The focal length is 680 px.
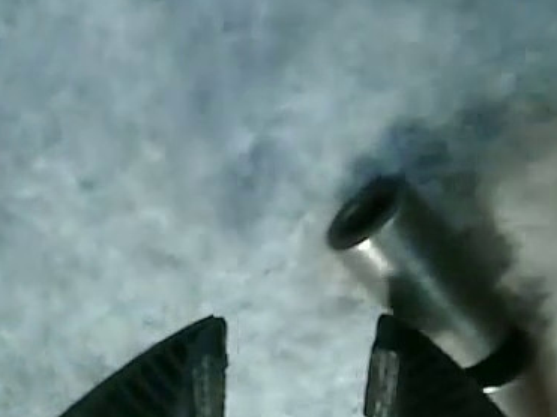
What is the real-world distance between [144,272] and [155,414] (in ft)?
0.150

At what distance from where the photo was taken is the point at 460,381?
0.105 meters

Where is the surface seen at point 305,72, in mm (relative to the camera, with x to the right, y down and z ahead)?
(5, -24, 119)

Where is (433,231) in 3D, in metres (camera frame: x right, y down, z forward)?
(0.028, 0.004, 0.121)

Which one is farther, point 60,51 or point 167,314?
point 167,314

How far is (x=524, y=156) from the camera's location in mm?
122

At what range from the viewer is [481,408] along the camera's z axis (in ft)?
0.325

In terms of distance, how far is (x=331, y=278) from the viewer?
0.452ft

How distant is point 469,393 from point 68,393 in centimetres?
9.8

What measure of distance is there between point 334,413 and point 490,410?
6.1 centimetres

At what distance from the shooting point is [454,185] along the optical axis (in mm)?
126

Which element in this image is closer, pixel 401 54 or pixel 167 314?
pixel 401 54

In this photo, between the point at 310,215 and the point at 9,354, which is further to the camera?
the point at 9,354

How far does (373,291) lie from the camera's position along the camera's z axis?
125 millimetres

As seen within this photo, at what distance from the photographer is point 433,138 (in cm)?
12.2

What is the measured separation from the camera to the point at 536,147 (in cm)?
12.1

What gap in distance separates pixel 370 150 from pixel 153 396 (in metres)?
0.057

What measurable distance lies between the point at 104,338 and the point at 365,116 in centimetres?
7.6

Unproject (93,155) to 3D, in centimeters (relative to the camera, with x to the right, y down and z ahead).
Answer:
(-3.5, -1.0, 13.0)

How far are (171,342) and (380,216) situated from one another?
0.042m

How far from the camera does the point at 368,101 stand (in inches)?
4.73
